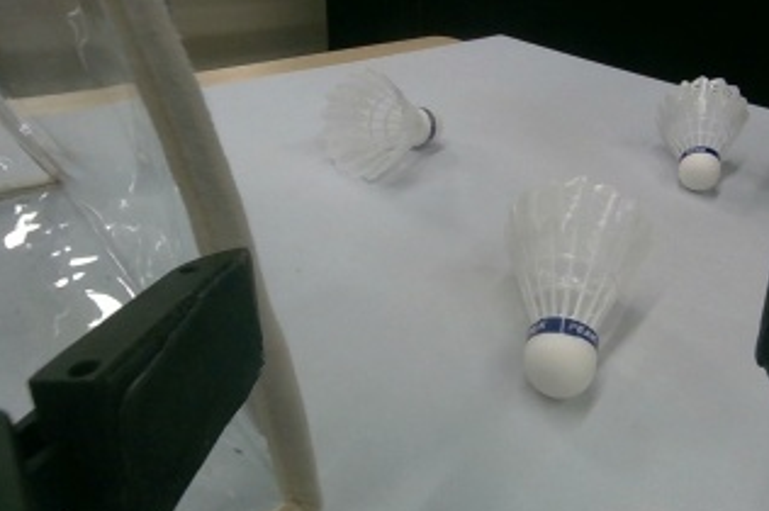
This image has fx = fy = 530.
### Find the depth of the white shuttlecock located at (x=704, y=110).
about 36.4 cm

### How wide does the white shuttlecock located at (x=704, y=110) measure?
about 5.7 cm

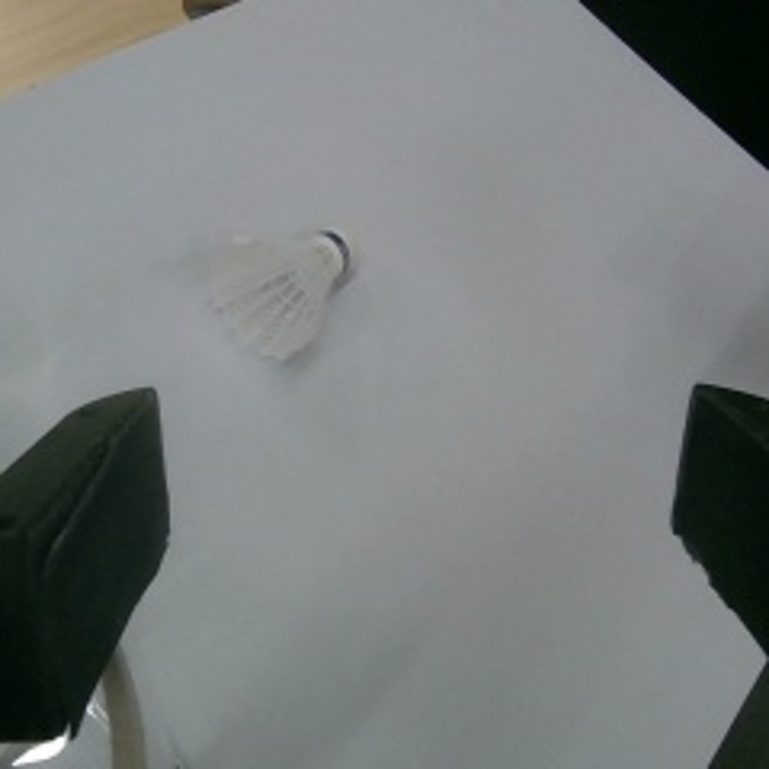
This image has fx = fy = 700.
### Find the depth of the white feathered shuttlecock located at (x=280, y=277).
about 37.8 cm

### How wide does the white feathered shuttlecock located at (x=280, y=277) measure?
about 6.1 cm

